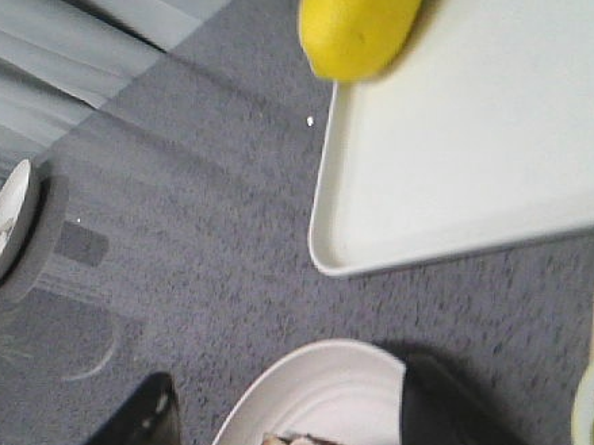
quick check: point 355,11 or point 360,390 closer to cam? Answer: point 360,390
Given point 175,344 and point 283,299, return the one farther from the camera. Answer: point 175,344
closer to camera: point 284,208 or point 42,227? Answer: point 284,208
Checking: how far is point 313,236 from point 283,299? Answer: 4.3 cm
